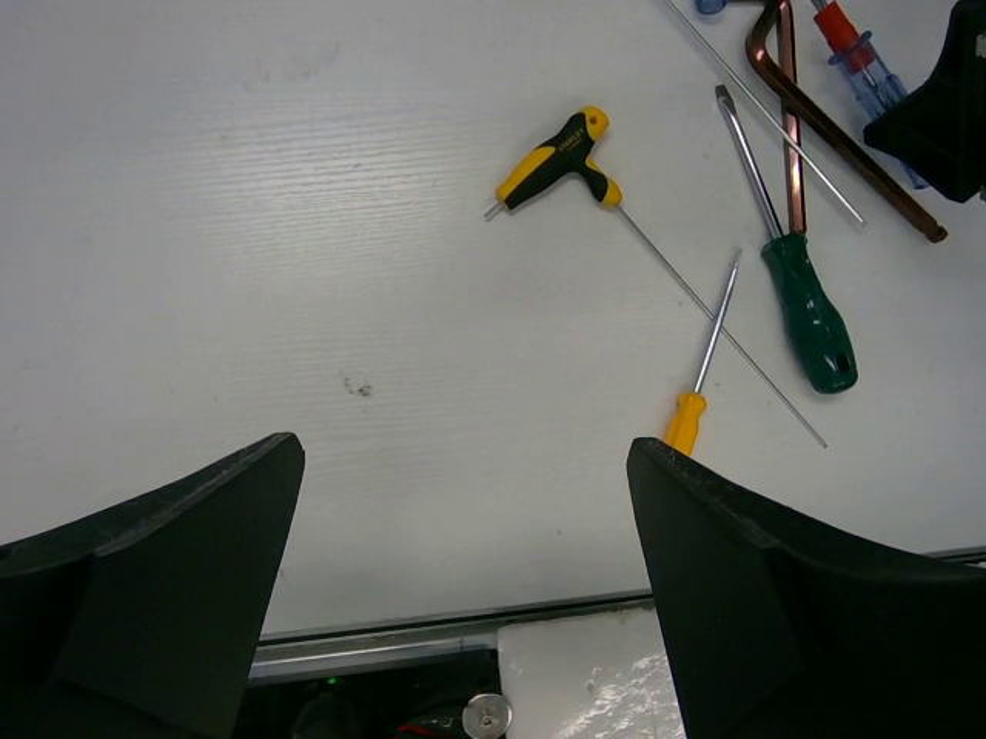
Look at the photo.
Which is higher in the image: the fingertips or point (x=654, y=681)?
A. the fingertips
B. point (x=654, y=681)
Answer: A.
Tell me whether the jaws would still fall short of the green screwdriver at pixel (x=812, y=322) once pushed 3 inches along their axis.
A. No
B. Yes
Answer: B.
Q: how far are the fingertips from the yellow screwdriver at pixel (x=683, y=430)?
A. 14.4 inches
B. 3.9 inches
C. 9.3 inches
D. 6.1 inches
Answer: C.
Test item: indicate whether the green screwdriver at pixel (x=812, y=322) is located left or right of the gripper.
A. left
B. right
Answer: B.
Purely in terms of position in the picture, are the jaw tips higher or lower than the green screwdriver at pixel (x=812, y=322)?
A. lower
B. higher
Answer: A.
